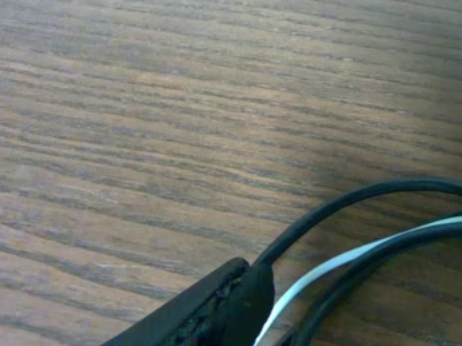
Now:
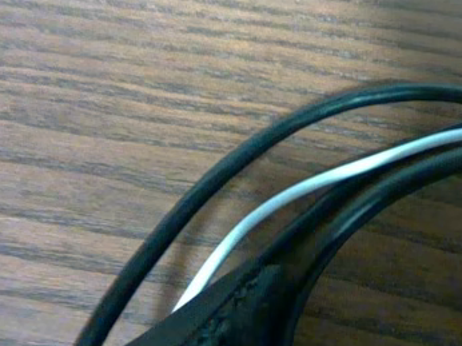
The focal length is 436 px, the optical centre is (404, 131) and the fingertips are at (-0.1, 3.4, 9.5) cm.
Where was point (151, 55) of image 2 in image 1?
[248, 147]
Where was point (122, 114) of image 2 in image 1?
[225, 191]
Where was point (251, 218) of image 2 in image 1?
[314, 275]
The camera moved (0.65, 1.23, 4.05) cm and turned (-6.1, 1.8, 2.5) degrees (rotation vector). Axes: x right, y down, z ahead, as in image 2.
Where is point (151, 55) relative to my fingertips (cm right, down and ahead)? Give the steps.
Match in image 1: (248, 147)
Lens distortion: small
Without the rotation = (248, 147) rotated by (6.1, -1.8, -2.5) degrees = (232, 108)
Shift in x = 232 − 151 = 81 px
Pixels from centre = 232 − 404 = -172 px
Depth = (focal length × move right − pixels from centre × move ahead) / shift = (436 × 0.65 − (-172) × 4.05) / 81 = (283.4 − (-696.6)) / 81 = 980 / 81 = 12.1 cm
Right of the camera = (x − centre x) × depth / focal length = (151 − 404) × 12.1 / 436 = -7.0 cm
Down from the camera = (y − centre y) × depth / focal length = (55 − 131) × 12.1 / 436 = -2.1 cm
From the fingertips = (right, down, depth) − fingertips = (-7.0, -2.1, 12.1) − (-0.1, 3.4, 9.5) = (-6.9, -5.5, 2.6) cm
Between the fingers? no
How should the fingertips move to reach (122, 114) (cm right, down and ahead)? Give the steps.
Match in image 1: (225, 191)
Lens distortion: small
Without the rotation = (225, 191) rotated by (6.1, -1.8, -2.5) degrees = (212, 153)
Shift in x = 212 − 122 = 90 px
Pixels from centre = 212 − 404 = -192 px
Depth = (focal length × move right − pixels from centre × move ahead) / shift = (436 × 0.65 − (-192) × 4.05) / 90 = (283.4 − (-777.6)) / 90 = 1061 / 90 = 11.8 cm
Right of the camera = (x − centre x) × depth / focal length = (122 − 404) × 11.8 / 436 = -7.6 cm
Down from the camera = (y − centre y) × depth / focal length = (114 − 131) × 11.8 / 436 = -0.5 cm
From the fingertips = (right, down, depth) − fingertips = (-7.6, -0.5, 11.8) − (-0.1, 3.4, 9.5) = (-7.5, -3.9, 2.3) cm
Between the fingers? no
